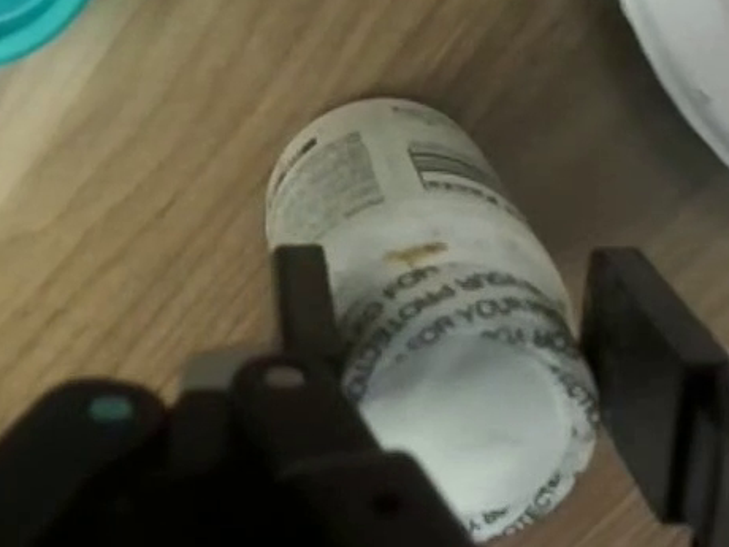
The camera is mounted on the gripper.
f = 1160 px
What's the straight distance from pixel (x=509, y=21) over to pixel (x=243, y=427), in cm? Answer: 13.2 centimetres
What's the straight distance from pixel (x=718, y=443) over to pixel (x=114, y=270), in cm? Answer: 15.0 centimetres
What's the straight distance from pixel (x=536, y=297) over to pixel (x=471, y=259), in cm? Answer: 1.0 centimetres
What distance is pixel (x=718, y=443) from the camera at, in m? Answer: 0.127 metres
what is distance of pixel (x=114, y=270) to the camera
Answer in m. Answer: 0.246 metres
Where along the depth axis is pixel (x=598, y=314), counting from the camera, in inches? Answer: 6.6 inches
